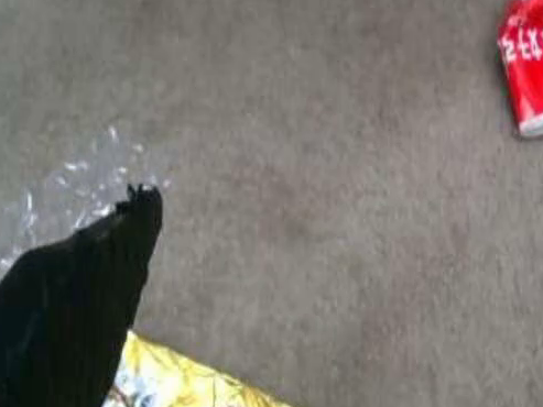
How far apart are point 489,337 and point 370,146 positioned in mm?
110

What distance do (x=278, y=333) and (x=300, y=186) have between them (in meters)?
0.071

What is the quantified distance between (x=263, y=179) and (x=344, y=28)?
11.6 cm

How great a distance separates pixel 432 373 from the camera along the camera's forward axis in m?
0.257

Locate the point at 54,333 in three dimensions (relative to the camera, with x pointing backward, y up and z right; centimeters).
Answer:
(-8.6, -1.5, -3.3)

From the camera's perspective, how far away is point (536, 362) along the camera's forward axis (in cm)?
26.0

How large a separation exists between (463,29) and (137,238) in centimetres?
32.4

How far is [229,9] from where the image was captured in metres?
0.374

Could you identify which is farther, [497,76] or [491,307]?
[497,76]

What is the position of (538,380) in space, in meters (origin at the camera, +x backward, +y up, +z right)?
(-0.255, -0.067, 0.134)

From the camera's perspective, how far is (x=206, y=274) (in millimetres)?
281

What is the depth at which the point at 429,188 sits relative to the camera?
0.309m

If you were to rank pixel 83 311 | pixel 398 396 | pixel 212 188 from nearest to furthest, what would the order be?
1. pixel 83 311
2. pixel 398 396
3. pixel 212 188

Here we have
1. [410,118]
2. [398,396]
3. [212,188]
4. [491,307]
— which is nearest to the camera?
[398,396]

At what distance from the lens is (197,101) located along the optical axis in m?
0.335

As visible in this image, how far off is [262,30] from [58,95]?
0.424 feet

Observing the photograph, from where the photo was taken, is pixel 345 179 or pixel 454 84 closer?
pixel 345 179

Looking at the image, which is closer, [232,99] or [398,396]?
[398,396]

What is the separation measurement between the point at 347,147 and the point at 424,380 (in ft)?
0.379

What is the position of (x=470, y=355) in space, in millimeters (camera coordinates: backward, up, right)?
(-261, -58, 101)

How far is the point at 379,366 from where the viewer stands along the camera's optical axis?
258 millimetres

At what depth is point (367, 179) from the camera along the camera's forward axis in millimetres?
310

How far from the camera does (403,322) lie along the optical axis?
0.269 metres
